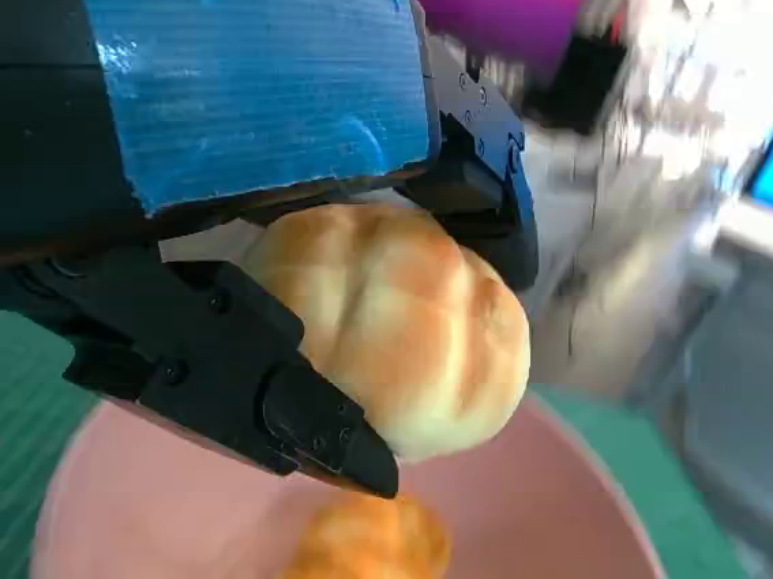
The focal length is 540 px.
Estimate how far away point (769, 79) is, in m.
3.63
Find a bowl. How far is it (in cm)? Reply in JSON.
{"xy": [141, 504], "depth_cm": 18.3}
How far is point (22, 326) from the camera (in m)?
0.31
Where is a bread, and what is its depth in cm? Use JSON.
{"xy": [364, 537], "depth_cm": 20.5}
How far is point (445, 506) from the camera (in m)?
0.26
